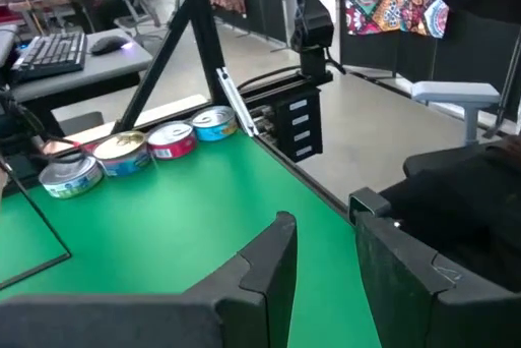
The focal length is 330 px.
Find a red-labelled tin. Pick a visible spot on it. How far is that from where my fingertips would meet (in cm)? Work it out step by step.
Where the fingertips would meet: at (327, 225), depth ≈ 11.0 cm
Red-labelled tin: at (171, 137), depth ≈ 58.6 cm
Ahead = object depth − fingertip depth = 58.6 − 11.0 = 47.6 cm
Right of the fingertips ≈ -23.5 cm
Down from the fingertips ≈ -7.3 cm
Straight-line distance = √(ahead² + right² + down²) = √(47.6² + (-23.5)² + (-7.3)²) = 53.6 cm
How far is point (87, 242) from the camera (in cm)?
43.4
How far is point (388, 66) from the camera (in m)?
2.78
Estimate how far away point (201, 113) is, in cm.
65.8
